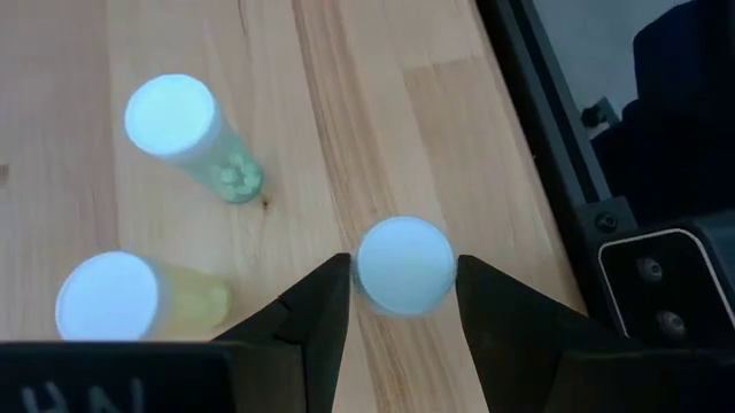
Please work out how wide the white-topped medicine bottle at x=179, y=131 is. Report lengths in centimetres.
2.3 centimetres
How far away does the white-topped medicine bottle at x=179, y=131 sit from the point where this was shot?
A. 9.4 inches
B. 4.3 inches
B
